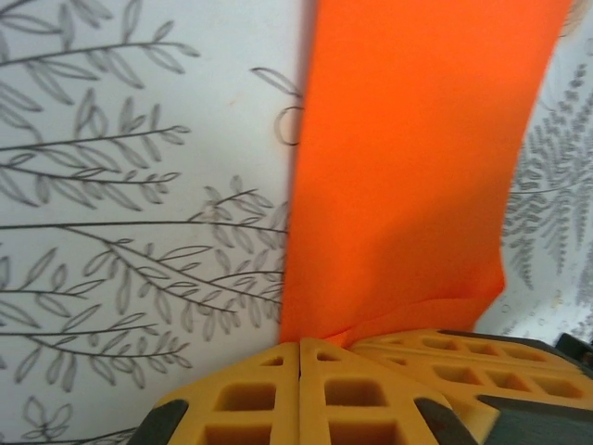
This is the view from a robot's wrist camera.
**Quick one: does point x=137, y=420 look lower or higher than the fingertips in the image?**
lower

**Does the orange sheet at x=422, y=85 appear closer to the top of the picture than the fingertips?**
yes

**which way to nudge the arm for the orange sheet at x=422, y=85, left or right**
right

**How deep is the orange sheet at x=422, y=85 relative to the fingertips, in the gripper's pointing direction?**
0.03 m

